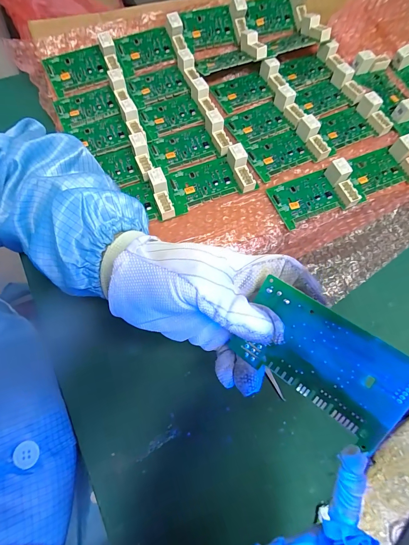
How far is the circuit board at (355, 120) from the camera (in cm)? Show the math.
Edge pixels: (319, 130), (381, 102)
Physical span ≈ 9.0 cm
Span in pixels = √((381 - 319)² + (130 - 102)²) = 68 px
Focal length ≈ 300 px
Distance = focal length · physical span / span in pixels = 300 · 9.0 / 68 = 39.7 cm
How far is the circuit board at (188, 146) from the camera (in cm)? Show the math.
Edge pixels: (151, 159), (211, 139)
Physical span ≈ 7.9 cm
Span in pixels = √((211 - 151)² + (159 - 139)²) = 63 px
Distance = focal length · physical span / span in pixels = 300 · 7.9 / 63 = 37.6 cm
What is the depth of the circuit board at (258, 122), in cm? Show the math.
Edge pixels: (231, 134), (282, 111)
Physical span ≈ 7.4 cm
Span in pixels = √((282 - 231)² + (134 - 111)²) = 56 px
Distance = focal length · physical span / span in pixels = 300 · 7.4 / 56 = 39.6 cm
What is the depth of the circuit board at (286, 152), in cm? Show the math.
Edge pixels: (251, 166), (305, 142)
Physical span ≈ 7.3 cm
Span in pixels = √((305 - 251)² + (166 - 142)²) = 59 px
Distance = focal length · physical span / span in pixels = 300 · 7.3 / 59 = 37.1 cm
